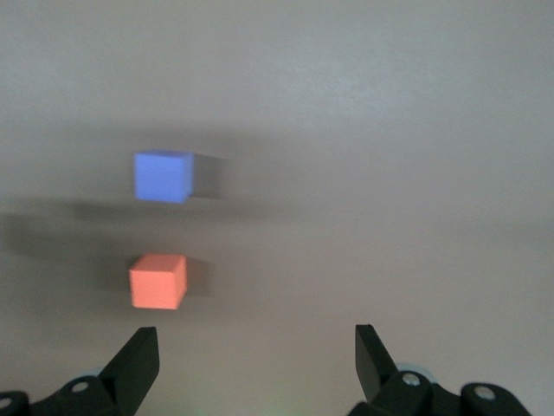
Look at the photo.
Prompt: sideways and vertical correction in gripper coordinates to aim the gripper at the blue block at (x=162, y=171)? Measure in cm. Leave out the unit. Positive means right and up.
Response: -13.7, 7.7

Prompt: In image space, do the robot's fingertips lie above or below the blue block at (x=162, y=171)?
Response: Below

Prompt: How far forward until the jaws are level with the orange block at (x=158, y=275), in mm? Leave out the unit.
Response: 309

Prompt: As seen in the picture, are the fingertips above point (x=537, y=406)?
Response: Yes

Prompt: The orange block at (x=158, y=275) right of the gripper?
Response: No

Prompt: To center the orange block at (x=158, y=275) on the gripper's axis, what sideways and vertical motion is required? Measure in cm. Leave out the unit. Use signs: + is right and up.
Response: -15.8, -7.0

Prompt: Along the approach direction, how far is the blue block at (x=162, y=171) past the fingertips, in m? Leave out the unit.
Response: 0.280

